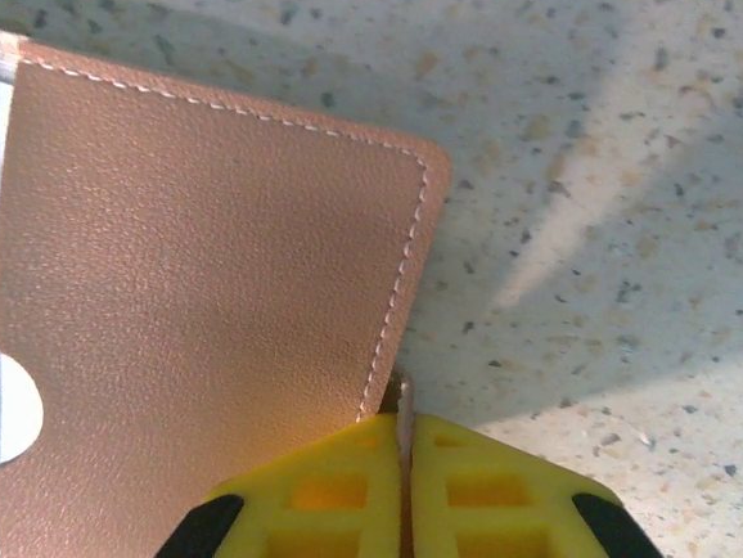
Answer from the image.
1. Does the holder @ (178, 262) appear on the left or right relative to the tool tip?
Left
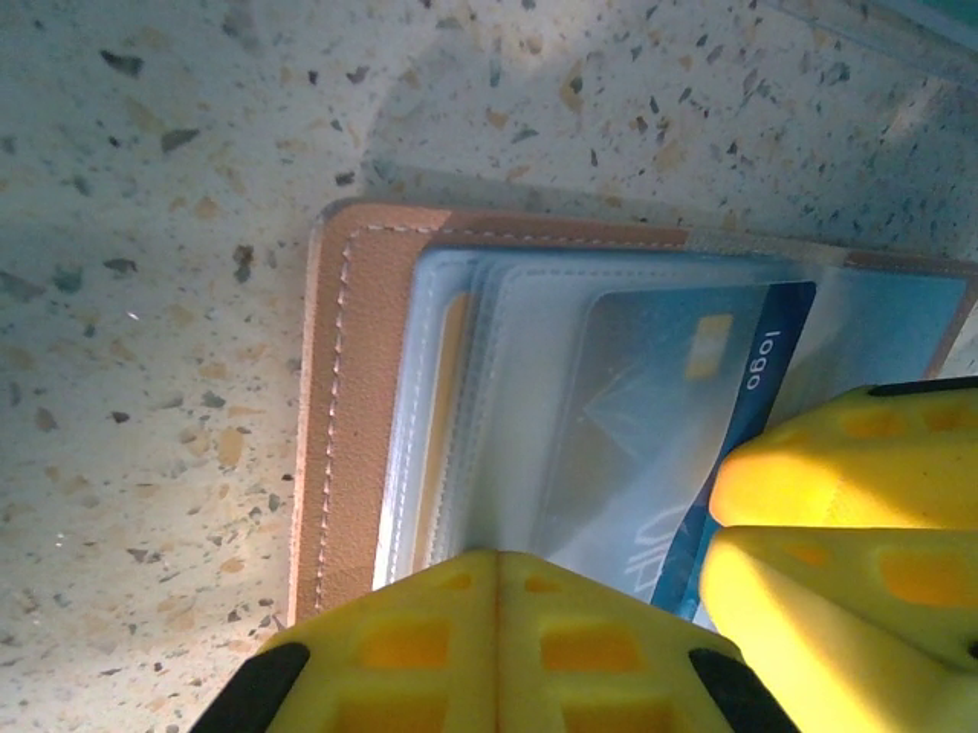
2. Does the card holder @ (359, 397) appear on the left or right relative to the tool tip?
Left
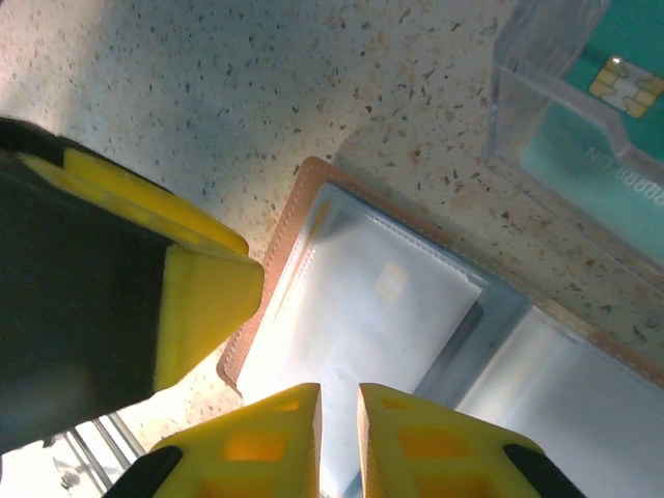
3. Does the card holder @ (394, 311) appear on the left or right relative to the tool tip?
Right
